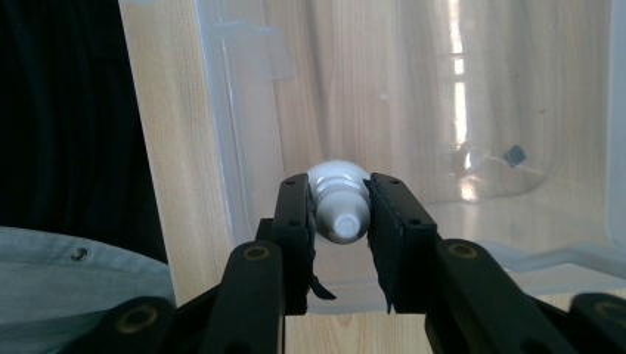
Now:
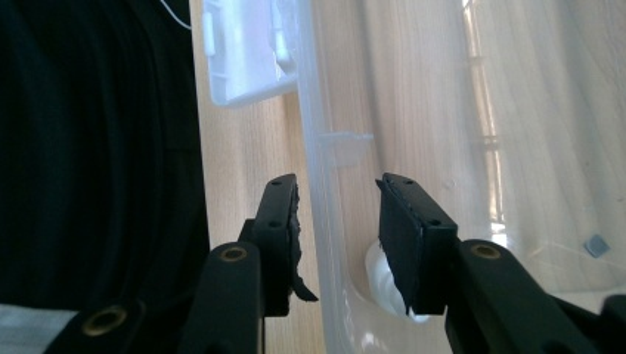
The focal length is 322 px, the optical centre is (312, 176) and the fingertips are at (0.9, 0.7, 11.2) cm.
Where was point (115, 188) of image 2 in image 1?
[39, 101]
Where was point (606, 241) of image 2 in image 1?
[523, 151]
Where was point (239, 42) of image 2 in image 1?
out of view
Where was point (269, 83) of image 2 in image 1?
out of view
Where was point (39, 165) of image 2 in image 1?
out of view
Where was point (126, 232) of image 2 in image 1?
[60, 148]
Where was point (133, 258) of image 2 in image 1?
[73, 176]
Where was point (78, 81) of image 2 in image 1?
out of view
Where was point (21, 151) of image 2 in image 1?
out of view
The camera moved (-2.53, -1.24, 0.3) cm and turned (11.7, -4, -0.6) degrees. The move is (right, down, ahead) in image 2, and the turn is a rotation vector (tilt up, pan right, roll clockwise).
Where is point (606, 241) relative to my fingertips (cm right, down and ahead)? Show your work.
Match in image 1: (523, 151)
Lens distortion: small
With the camera's turn undone = (523, 151) rotated by (-11.7, 4, 0.6) degrees = (558, 220)
Disparity in x = 558 − 606 = -48 px
Pixels from centre = 558 − 312 = 246 px
Depth = (focal length × move right − pixels from centre × move ahead) ÷ disparity = (322 × (-2.53) − 246 × 0.3) ÷ (-48) = (-814.66 − 73.8) ÷ (-48) = -888.46 ÷ (-48) = 18.5 cm
Right of the camera = (x − centre x) × depth ÷ focal length = (606 − 312) × 18.5 ÷ 322 = 16.9 cm
Down from the camera = (y − centre y) × depth ÷ focal length = (241 − 176) × 18.5 ÷ 322 = 3.7 cm
From the fingertips = (right, down, depth) − fingertips = (16.9, 3.7, 18.5) − (0.9, 0.7, 11.2) = (16.0, 3.0, 7.3) cm
If I closed now, would that point be between the fingertips? no
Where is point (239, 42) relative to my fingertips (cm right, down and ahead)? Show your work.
Match in image 1: out of view, so can't triangulate
Depth ≈ 14.5 cm
Right of the camera = (x − centre x) × depth ÷ focal length = (239 − 312) × 14.5 ÷ 322 = -3.3 cm
Down from the camera = (y − centre y) × depth ÷ focal length = (42 − 176) × 14.5 ÷ 322 = -6.0 cm
From the fingertips = (right, down, depth) − fingertips = (-3.3, -6.0, 14.5) − (0.9, 0.7, 11.2) = (-4.2, -6.7, 3.3) cm
If I closed now, would that point be between the fingertips? no
